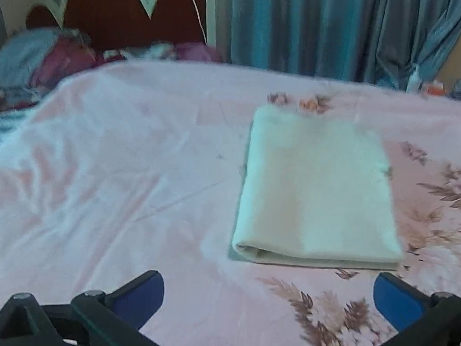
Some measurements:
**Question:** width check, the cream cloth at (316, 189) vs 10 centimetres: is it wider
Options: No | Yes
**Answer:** Yes

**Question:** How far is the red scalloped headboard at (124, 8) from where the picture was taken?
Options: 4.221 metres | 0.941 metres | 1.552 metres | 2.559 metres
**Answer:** 1.552 metres

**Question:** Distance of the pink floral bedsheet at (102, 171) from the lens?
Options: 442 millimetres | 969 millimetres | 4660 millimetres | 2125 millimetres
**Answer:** 442 millimetres

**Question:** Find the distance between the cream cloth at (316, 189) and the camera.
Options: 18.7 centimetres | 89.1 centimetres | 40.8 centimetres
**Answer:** 40.8 centimetres

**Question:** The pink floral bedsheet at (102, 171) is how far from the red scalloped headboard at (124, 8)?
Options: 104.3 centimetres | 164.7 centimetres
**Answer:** 164.7 centimetres

